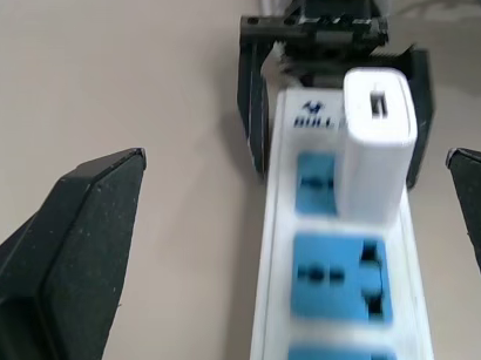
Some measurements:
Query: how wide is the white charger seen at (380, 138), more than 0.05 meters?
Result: No
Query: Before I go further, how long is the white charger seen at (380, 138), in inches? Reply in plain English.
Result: Based on the photo, the length of the white charger seen at (380, 138) is estimated at 2.3 inches.
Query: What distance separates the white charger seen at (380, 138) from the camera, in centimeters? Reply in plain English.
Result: The z-distance from the camera to the white charger seen at (380, 138) is 15.0 centimeters.
